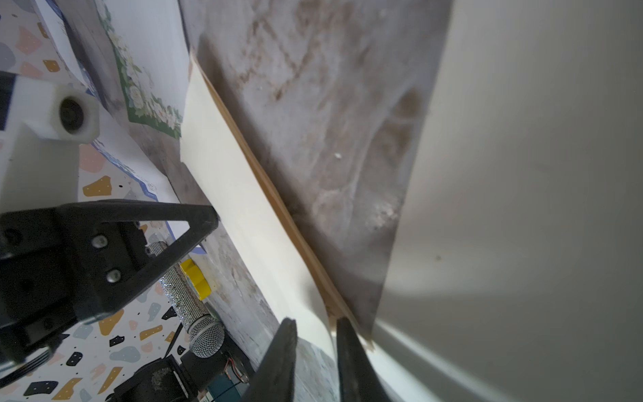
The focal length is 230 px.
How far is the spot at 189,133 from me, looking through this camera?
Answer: Roughly 128 mm from the viewpoint.
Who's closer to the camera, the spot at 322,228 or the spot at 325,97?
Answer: The spot at 325,97, it seems.
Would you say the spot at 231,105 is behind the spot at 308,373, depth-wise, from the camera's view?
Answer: No
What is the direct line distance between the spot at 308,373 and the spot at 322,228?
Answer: ~139 mm
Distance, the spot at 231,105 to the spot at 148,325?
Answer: 743 mm
